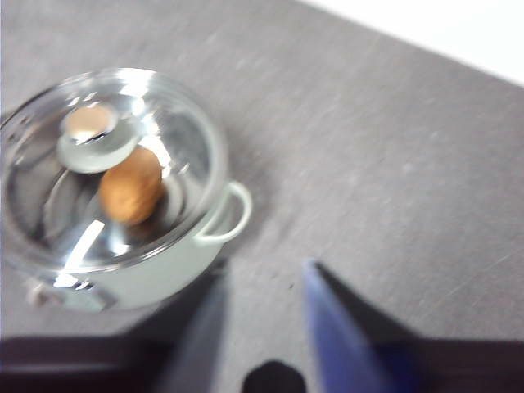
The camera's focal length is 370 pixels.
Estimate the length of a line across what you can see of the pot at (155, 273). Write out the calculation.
Actual span ≈ 27.3 cm
Edge pixels: (118, 67), (134, 308)
Span in the image = √((134 − 118)² + (308 − 67)²) = 242 px
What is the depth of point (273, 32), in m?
0.696
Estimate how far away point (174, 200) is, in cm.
46.0
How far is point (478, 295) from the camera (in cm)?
46.2
